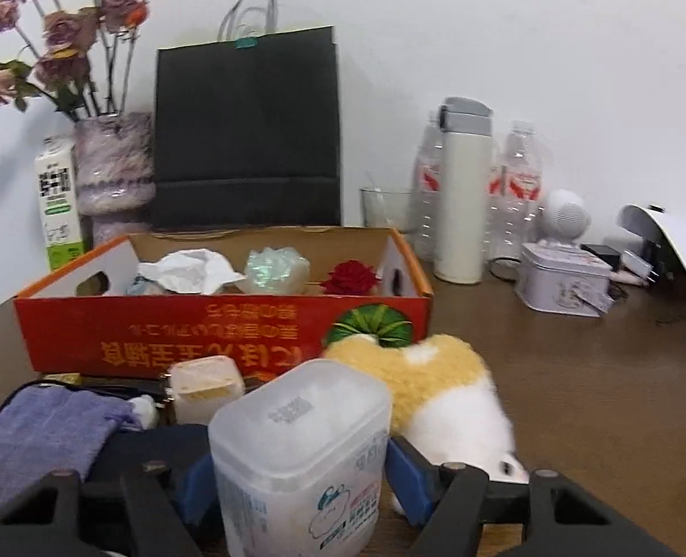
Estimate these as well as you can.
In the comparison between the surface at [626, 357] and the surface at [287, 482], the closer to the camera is the surface at [287, 482].
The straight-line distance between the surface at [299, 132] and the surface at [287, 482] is 48.2 cm.
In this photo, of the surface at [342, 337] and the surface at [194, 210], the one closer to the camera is the surface at [342, 337].
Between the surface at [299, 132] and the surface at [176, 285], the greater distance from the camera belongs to the surface at [299, 132].
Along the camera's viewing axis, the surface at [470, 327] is 39.4 cm out.
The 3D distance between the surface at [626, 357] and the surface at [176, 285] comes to 47.5 cm.
